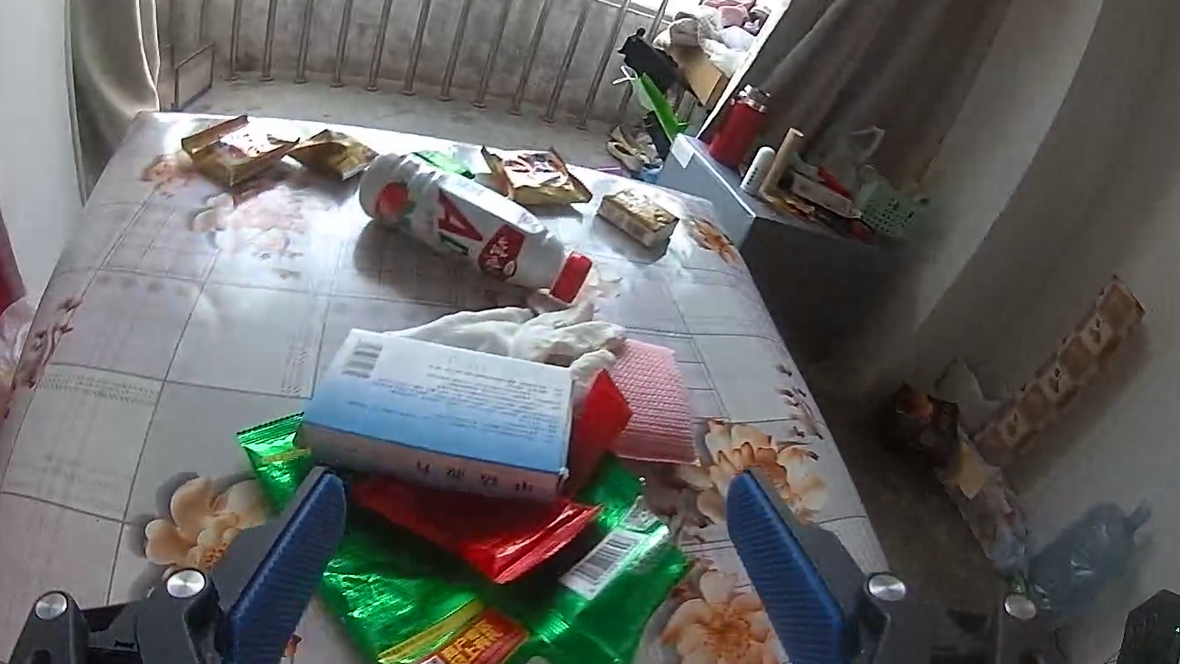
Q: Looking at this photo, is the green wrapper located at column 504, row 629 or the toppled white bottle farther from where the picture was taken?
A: Farther: the toppled white bottle
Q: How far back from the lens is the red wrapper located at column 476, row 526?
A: 9.3 in or so.
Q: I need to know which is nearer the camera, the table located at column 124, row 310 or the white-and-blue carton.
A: Going with the white-and-blue carton.
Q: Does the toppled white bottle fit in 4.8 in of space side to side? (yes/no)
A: yes
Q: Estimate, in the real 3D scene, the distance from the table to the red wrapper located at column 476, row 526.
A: roughly 11.3 in
